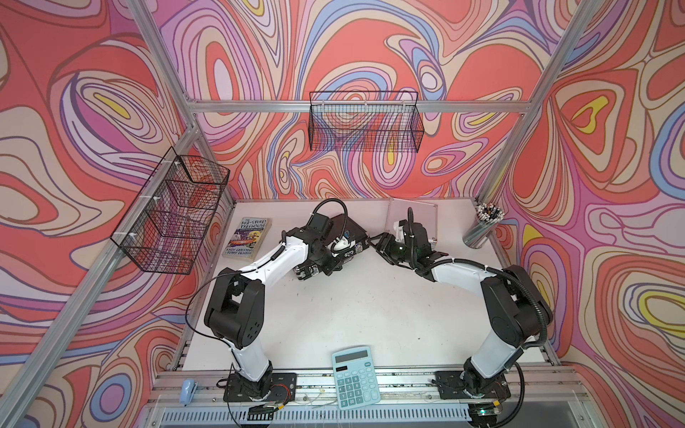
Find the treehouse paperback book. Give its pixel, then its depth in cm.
(249, 237), 105.4 cm
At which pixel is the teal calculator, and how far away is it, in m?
(355, 378), 0.742 m
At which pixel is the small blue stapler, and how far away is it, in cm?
(189, 386), 72.0 cm
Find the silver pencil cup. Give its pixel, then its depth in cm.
(488, 216), 92.6 cm
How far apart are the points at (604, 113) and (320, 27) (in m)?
0.796
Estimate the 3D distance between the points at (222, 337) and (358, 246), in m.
0.548
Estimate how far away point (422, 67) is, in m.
0.846
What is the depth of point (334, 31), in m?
0.771
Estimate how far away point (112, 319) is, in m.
0.626
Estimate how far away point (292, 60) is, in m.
0.825
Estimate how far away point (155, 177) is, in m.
0.757
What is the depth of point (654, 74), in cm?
56.0
